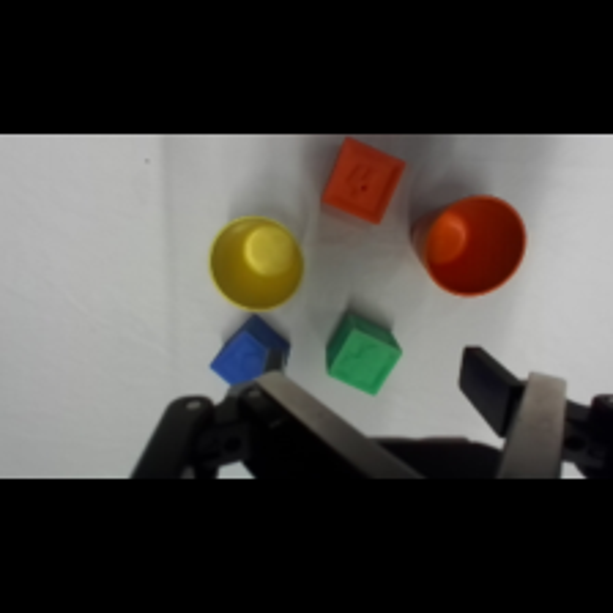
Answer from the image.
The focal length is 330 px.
Prompt: Hauling the orange cup @ (474,244) over to the green block @ (362,351), which side of the orange cup @ (474,244) is the trailing side, right or left?
Response: Right

Prompt: Would moving the orange cup @ (474,244) rightward in the camera view bring it horizontally closer to the blue block @ (247,354)?
Response: No

Prompt: Is a rightward move in the image the correct choice for getting from the blue block @ (247,354) to the red-orange block @ (362,181)?
Response: Yes

